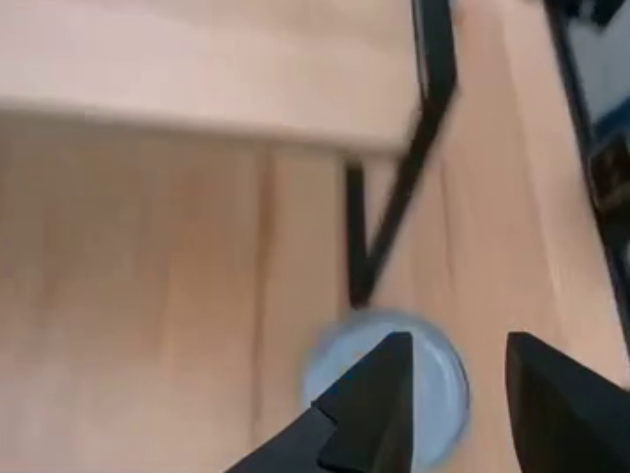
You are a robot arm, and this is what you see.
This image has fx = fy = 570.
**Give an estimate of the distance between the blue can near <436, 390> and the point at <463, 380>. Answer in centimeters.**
1.8 cm

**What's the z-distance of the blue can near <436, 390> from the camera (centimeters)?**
31.6 cm

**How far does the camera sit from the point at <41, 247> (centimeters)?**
33.2 cm

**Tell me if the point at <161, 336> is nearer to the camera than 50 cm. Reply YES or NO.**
YES

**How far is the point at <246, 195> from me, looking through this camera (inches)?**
14.4 in

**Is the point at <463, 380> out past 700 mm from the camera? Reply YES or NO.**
NO

